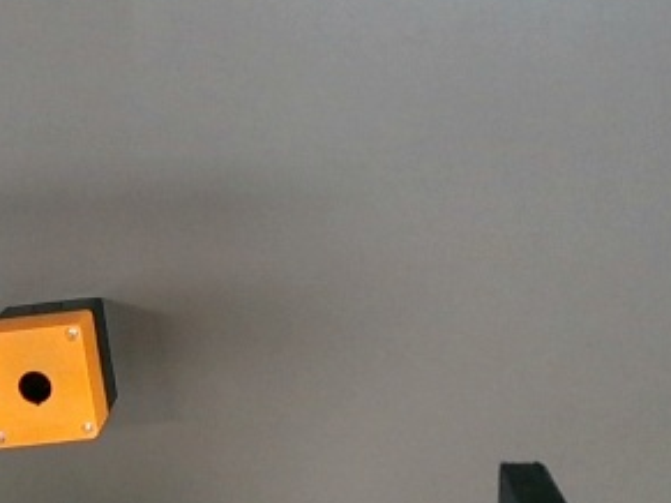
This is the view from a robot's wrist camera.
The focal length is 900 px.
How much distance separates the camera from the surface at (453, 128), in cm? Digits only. 60.9
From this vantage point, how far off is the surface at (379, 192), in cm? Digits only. 61.9
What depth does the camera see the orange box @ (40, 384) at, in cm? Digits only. 58.9
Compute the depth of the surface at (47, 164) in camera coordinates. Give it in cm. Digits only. 60.7
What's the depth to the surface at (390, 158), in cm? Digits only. 61.3
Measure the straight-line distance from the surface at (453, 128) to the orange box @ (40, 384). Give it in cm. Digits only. 32.4
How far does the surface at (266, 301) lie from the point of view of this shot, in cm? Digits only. 63.6
